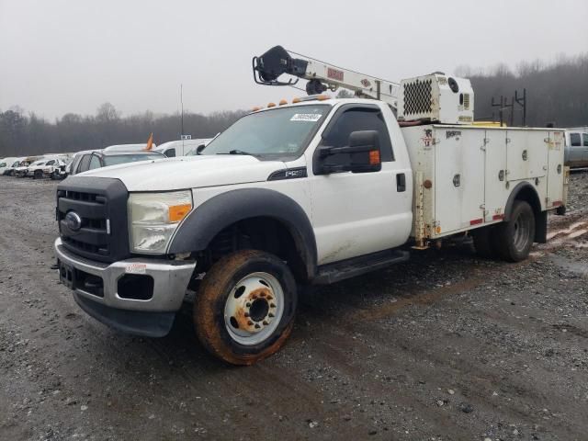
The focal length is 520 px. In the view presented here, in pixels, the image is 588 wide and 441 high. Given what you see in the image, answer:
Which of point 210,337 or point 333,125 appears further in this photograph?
point 333,125

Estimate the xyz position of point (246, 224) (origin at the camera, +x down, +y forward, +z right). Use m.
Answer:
(0.03, 4.26, -0.39)

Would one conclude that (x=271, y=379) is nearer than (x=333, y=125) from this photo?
Yes

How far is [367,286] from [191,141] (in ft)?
62.7

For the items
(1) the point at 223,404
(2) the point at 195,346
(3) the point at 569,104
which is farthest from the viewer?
(3) the point at 569,104

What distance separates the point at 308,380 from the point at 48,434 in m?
1.70

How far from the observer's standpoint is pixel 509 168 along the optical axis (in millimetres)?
6520

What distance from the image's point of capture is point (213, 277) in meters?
3.76

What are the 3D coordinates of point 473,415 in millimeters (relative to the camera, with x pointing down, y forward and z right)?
(1205, 3182, 1109)

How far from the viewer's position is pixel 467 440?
9.61ft

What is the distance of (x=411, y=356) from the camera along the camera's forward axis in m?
4.06

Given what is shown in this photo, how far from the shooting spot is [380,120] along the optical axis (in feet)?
17.2

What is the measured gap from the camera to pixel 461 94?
621 cm

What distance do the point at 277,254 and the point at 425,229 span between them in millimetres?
1732

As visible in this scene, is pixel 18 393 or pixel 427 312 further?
pixel 427 312

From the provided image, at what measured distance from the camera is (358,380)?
3.67 meters

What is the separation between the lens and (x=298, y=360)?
405 cm

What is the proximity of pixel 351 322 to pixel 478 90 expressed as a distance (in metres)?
42.2

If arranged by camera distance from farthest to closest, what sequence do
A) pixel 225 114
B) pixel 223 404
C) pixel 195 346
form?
pixel 225 114, pixel 195 346, pixel 223 404

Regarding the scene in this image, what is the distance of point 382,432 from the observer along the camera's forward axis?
3.03 metres

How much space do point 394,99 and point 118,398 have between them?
19.0ft

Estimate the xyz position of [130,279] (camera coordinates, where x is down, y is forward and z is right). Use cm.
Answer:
(42, 368, -117)

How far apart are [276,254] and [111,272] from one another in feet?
4.92
